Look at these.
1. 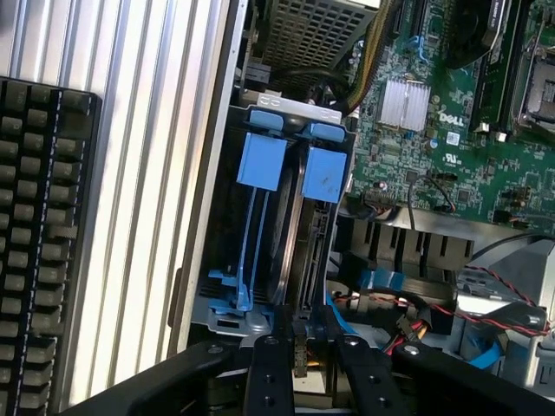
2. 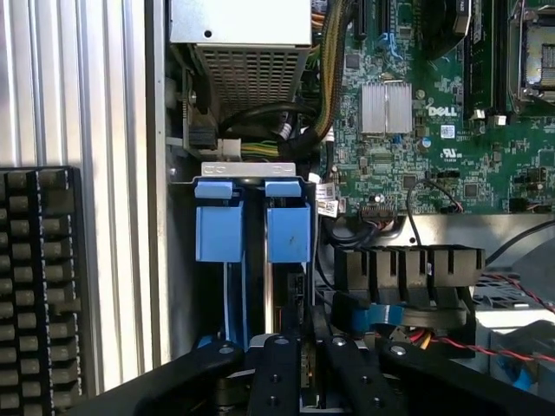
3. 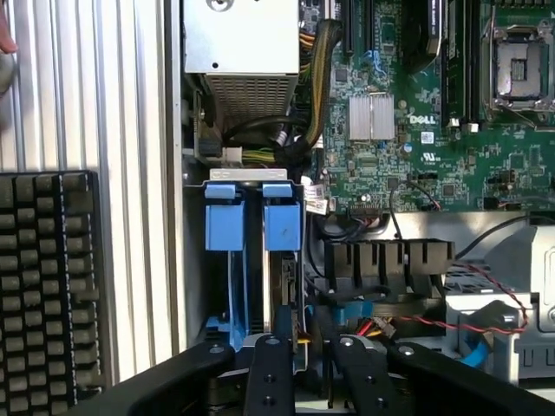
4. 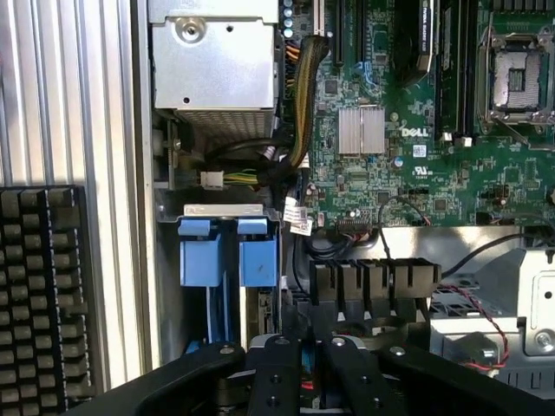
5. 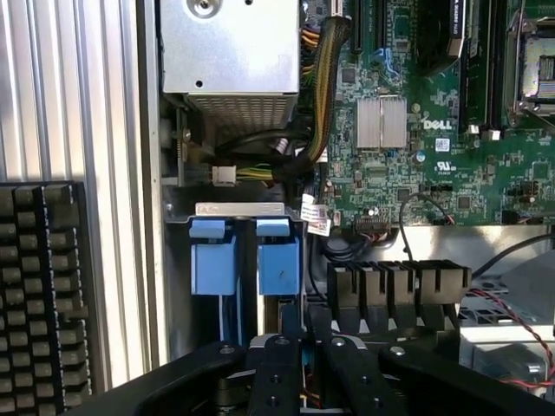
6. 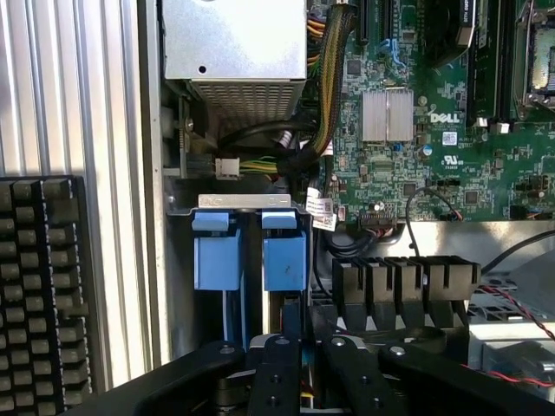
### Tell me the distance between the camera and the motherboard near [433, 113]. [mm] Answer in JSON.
{"estimate_mm": 303}

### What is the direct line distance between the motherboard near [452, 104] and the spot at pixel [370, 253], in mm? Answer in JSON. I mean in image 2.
{"estimate_mm": 173}

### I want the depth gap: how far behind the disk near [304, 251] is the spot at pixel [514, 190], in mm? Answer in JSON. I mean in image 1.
{"estimate_mm": 162}

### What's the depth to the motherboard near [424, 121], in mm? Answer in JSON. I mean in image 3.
{"estimate_mm": 343}

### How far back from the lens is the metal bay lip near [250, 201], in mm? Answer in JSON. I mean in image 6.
{"estimate_mm": 165}

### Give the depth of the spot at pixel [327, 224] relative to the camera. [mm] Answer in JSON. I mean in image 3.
{"estimate_mm": 348}

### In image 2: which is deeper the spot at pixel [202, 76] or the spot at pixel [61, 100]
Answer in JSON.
{"estimate": "spot at pixel [61, 100]"}

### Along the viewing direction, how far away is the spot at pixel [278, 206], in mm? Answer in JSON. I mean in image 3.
{"estimate_mm": 204}

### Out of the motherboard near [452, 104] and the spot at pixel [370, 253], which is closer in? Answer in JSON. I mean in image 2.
{"estimate": "spot at pixel [370, 253]"}

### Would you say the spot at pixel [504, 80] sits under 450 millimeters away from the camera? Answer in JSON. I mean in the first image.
{"estimate": true}

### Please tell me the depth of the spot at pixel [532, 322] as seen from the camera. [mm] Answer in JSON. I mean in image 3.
{"estimate_mm": 272}

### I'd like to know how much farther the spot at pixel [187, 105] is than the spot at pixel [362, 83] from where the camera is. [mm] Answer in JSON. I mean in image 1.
{"estimate_mm": 82}

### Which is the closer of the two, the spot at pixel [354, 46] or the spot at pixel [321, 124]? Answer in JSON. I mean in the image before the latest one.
{"estimate": "spot at pixel [321, 124]"}

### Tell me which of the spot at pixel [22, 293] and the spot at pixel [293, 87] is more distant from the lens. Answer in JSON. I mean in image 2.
{"estimate": "spot at pixel [22, 293]"}

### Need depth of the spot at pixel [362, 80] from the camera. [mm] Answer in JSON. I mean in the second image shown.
{"estimate_mm": 302}

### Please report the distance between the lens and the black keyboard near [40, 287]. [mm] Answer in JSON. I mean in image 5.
{"estimate_mm": 294}

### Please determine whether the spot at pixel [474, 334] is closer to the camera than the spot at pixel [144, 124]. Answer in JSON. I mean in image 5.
{"estimate": false}

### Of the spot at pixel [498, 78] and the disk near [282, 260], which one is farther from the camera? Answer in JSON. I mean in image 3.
{"estimate": "spot at pixel [498, 78]"}

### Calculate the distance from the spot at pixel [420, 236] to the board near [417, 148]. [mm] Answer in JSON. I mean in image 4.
{"estimate_mm": 92}

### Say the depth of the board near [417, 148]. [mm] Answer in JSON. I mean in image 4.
{"estimate_mm": 335}

